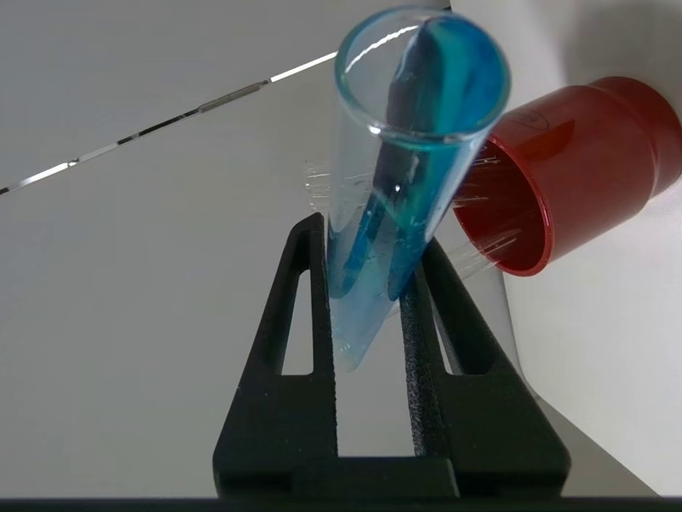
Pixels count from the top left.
Width of the dark red cup @ (576, 172) greater than 3.2 cm? Yes
